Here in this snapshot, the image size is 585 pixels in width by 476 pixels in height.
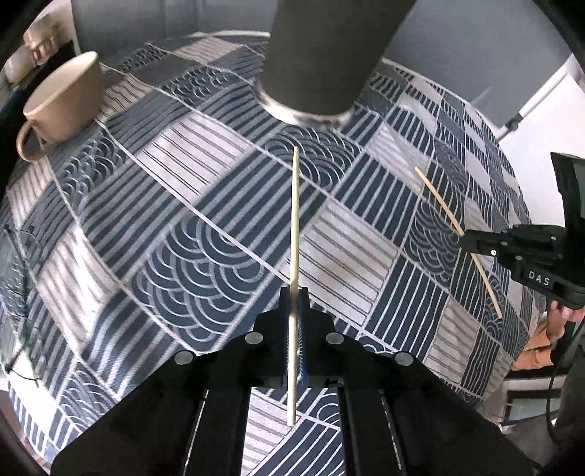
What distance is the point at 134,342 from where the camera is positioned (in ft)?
0.351

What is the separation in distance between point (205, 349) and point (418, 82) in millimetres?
552

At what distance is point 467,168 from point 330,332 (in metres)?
0.355

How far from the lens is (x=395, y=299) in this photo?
0.160m

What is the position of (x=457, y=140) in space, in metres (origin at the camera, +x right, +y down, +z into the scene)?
(0.293, -0.172, 0.289)

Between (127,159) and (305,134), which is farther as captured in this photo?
(305,134)

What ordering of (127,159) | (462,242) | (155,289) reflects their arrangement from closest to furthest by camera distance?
(155,289) → (127,159) → (462,242)

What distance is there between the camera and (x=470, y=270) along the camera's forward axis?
0.637 feet

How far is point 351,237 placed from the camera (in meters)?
0.168

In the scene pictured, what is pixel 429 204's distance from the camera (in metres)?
0.204

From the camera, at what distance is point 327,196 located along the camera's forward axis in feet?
0.574

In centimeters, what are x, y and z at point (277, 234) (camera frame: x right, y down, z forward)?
(-1.0, -0.3, 15.5)

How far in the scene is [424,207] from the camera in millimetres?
201

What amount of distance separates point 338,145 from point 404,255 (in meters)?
0.117

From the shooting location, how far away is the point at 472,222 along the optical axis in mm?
221

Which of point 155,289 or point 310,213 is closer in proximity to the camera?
point 155,289

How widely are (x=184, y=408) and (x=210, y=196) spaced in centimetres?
13.5

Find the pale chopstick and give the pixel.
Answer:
(294, 220)
